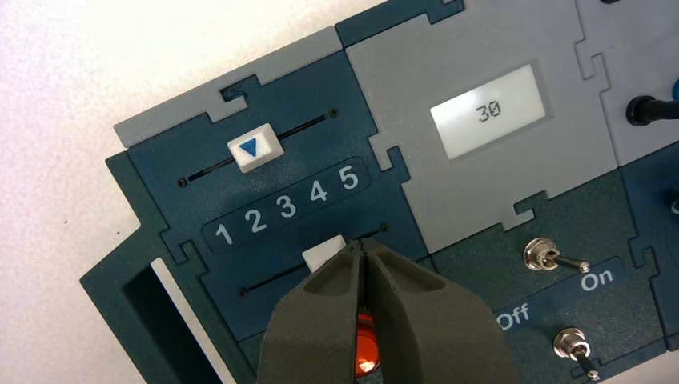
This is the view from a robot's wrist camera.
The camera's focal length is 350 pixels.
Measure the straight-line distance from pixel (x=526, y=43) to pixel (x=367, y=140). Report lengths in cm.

8 cm.

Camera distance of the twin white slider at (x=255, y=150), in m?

0.13 m.

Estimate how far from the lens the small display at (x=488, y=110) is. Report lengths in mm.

154 mm.

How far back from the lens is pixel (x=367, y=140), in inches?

6 in.

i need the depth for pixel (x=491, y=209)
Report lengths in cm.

16 cm.

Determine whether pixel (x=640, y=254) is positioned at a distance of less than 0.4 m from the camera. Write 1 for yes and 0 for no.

1

